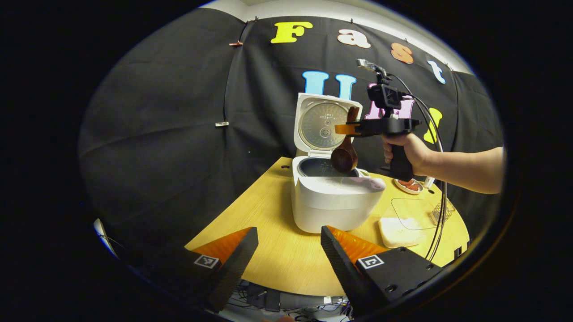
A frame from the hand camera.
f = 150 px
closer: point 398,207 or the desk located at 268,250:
desk located at 268,250
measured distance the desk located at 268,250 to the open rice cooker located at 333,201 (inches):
8
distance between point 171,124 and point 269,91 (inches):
24
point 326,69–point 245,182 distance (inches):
42
